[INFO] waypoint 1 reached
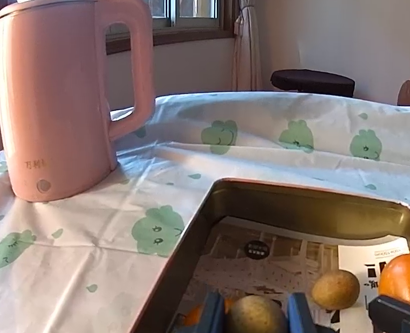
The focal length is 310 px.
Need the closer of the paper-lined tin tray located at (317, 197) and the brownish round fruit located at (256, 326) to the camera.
the brownish round fruit
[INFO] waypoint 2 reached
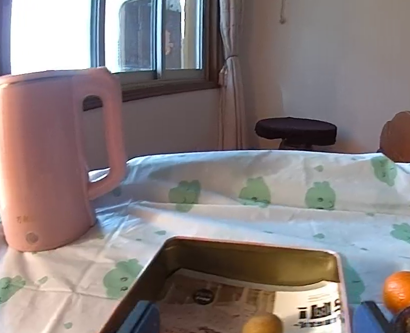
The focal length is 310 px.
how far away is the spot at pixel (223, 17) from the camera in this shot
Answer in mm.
2169 mm
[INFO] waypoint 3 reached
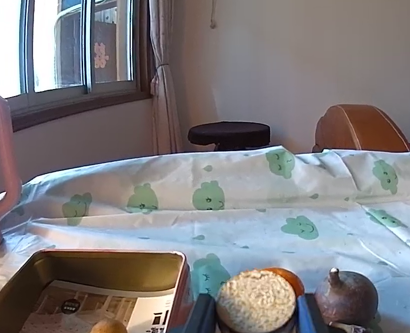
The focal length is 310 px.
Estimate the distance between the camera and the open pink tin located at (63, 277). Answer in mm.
257 mm
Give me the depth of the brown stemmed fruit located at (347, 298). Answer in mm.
174 mm
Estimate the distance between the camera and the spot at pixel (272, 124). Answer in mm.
2527 mm
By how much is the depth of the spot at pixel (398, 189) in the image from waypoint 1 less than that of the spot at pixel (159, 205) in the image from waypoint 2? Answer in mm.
121 mm
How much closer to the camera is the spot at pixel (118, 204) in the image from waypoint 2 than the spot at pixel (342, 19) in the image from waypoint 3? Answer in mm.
1705 mm
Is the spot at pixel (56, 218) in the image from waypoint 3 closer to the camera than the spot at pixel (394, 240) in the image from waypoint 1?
no
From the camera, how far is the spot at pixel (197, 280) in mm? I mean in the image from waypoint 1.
193 mm
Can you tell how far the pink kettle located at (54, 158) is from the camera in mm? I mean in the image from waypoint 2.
338 mm
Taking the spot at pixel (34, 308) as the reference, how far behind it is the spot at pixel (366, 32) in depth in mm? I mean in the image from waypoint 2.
1832 mm
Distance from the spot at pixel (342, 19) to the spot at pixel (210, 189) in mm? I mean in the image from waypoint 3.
2386 mm
